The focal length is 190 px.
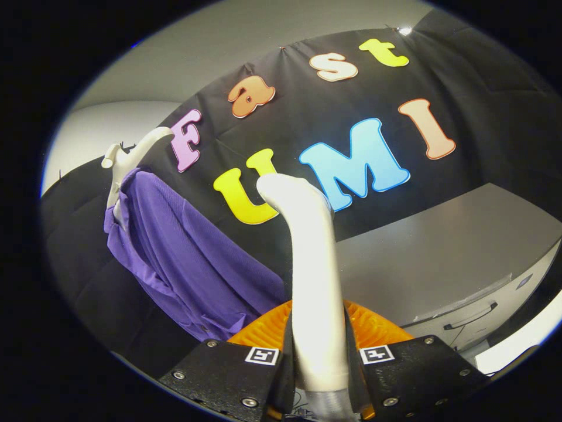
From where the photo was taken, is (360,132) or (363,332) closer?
(363,332)

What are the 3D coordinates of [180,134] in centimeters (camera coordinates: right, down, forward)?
(-55.6, -45.6, 83.9)

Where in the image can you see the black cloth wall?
[494,117]

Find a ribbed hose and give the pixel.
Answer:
[329,404]

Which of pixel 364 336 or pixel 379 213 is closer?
pixel 364 336

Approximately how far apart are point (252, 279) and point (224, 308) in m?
0.095

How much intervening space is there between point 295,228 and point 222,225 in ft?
2.680

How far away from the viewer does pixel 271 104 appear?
2.339 feet

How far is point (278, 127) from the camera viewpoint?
72.5cm

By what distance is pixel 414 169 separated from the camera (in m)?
0.578

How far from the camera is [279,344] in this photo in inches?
2.99

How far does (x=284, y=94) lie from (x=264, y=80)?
159 mm

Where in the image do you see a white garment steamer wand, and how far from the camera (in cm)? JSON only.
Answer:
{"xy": [312, 275], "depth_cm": 11.5}

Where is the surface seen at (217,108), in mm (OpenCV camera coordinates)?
(-341, -573, 783)

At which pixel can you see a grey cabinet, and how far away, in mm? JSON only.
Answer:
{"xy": [441, 251], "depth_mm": 261}

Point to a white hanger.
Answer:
[128,155]

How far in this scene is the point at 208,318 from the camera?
0.303 meters

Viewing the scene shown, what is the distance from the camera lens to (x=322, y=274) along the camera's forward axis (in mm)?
115

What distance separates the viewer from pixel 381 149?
606 millimetres

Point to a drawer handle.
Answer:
(469, 316)

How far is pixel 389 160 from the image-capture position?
0.606 metres

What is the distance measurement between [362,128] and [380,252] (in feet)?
1.750

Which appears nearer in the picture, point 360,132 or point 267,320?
point 267,320
